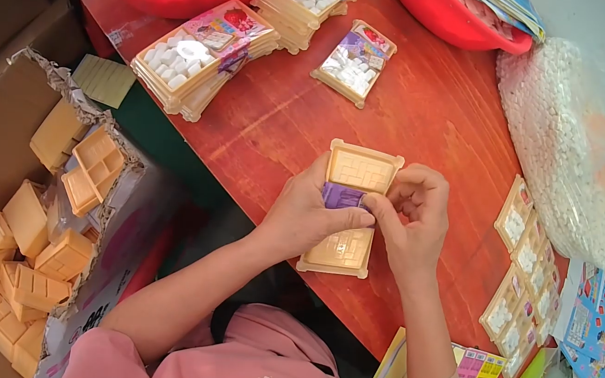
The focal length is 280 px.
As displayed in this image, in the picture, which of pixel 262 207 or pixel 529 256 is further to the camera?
pixel 529 256

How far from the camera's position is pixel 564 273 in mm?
502

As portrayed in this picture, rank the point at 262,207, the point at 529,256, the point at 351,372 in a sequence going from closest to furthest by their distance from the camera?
the point at 262,207
the point at 351,372
the point at 529,256

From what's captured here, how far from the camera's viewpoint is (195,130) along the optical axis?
303 millimetres

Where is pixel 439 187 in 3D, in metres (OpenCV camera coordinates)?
(0.125, -0.005, 0.238)

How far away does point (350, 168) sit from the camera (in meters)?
0.269

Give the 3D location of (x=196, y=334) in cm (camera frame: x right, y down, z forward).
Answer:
(-13.2, 17.3, 29.5)

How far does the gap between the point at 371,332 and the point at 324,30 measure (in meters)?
0.423

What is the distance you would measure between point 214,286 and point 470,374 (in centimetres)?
47.4

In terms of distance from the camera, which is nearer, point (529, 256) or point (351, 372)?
point (351, 372)

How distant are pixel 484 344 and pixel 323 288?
353mm

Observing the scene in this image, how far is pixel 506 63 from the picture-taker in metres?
0.430

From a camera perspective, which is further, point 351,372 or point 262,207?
point 351,372

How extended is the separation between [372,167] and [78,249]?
0.490 meters

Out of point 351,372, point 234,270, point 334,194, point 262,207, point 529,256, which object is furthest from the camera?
point 529,256

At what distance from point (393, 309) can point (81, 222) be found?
0.591 meters

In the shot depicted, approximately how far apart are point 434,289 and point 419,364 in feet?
0.306

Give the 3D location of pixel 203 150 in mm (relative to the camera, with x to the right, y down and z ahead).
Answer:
(-109, -46, 302)

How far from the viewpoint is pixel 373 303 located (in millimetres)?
334

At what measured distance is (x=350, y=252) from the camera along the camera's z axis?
29.4cm

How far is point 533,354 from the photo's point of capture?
1.399ft

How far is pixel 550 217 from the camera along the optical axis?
41.3 cm

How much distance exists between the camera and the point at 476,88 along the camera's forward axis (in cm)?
43.3
